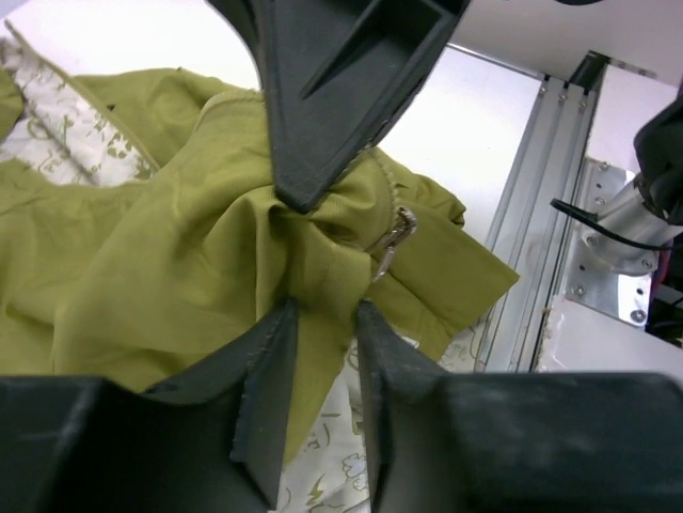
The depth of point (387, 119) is 14 cm.
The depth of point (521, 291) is 43 cm.
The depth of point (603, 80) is 58 cm.
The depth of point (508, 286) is 37 cm.
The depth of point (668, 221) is 37 cm.
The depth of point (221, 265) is 14 cm.
